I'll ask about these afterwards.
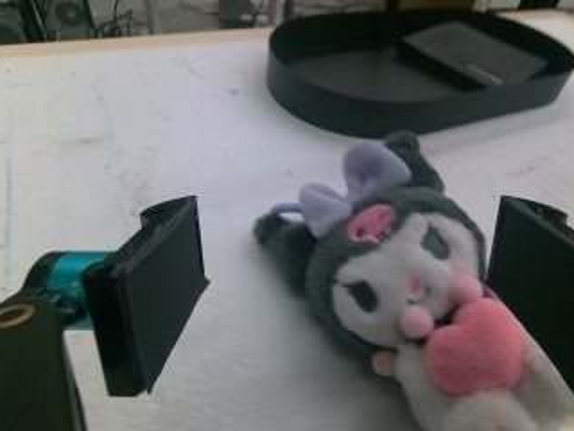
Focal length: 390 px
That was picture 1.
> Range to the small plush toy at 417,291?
12.8 cm
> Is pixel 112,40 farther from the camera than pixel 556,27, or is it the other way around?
pixel 556,27
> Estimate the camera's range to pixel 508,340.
11.3 cm
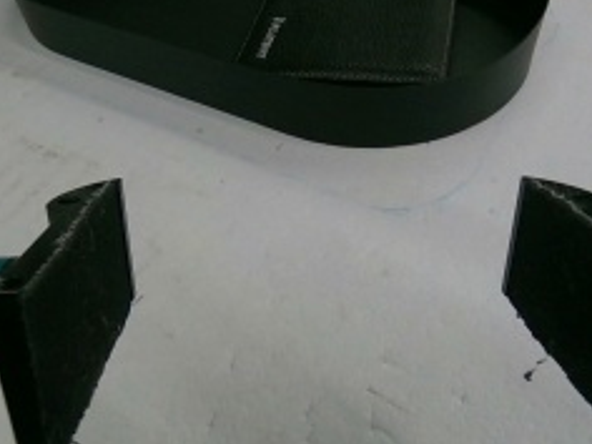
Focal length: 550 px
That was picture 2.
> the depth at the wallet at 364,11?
26.2 cm
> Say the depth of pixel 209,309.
18.0 cm
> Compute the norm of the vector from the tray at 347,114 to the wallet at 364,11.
7.5 cm
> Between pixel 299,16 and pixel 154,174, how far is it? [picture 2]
10.8 cm
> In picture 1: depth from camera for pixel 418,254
13.0 cm
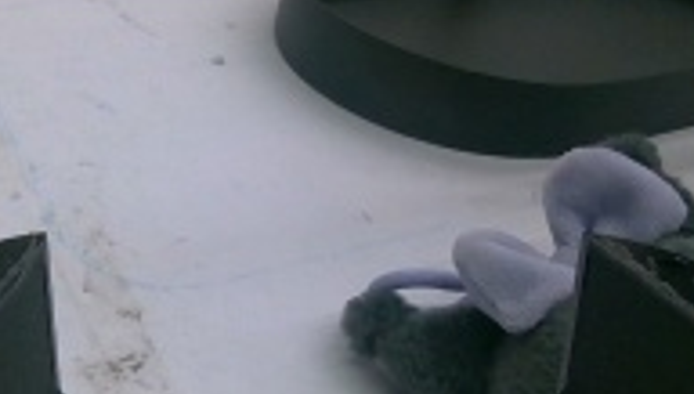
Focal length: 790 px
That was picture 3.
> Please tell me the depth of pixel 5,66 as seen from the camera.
27.2 cm
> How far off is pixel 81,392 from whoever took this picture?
16.6 cm
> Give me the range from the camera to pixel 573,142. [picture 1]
28.6 cm
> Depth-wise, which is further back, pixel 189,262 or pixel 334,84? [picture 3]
pixel 334,84
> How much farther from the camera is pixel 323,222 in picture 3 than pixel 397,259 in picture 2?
4.9 cm
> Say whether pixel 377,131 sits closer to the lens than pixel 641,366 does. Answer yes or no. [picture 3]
no
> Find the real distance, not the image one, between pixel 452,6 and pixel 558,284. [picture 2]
19.9 cm
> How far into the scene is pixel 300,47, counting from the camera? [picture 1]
34.4 cm
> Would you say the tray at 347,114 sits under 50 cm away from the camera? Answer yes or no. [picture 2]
yes
